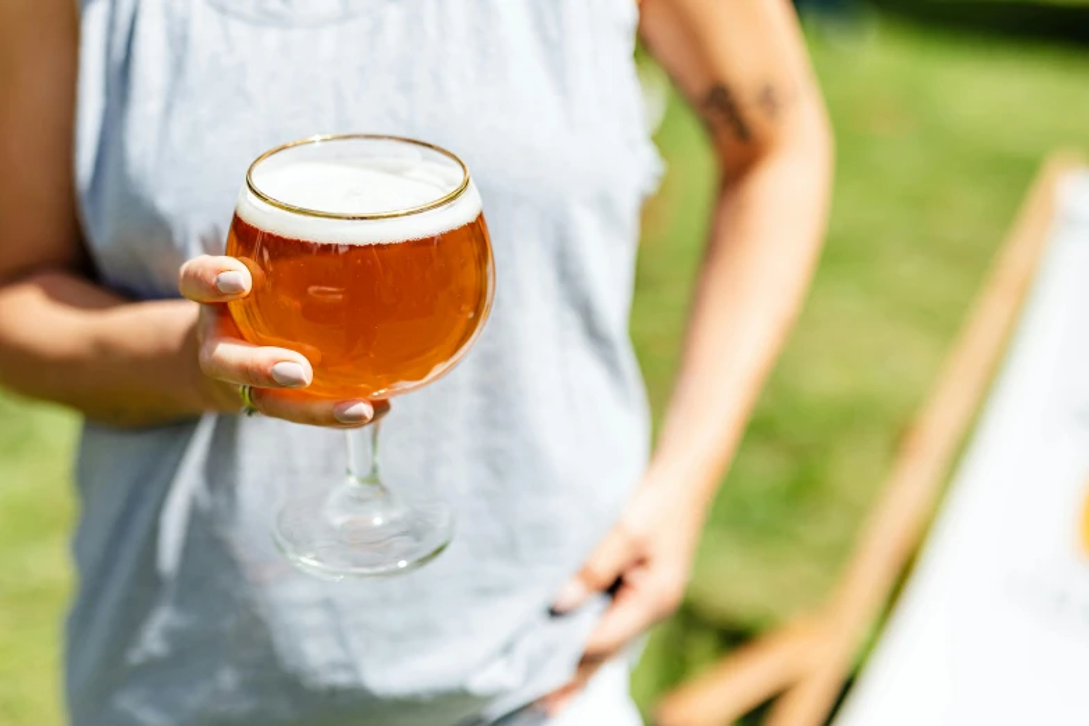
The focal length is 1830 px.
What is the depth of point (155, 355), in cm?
72.0
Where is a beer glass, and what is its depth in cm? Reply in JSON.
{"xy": [365, 315], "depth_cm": 64.0}
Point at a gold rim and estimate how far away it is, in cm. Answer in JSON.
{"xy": [355, 136], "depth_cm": 67.5}
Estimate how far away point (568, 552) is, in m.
0.795
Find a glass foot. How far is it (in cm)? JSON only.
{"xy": [360, 533], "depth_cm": 73.5}
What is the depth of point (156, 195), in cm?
70.7
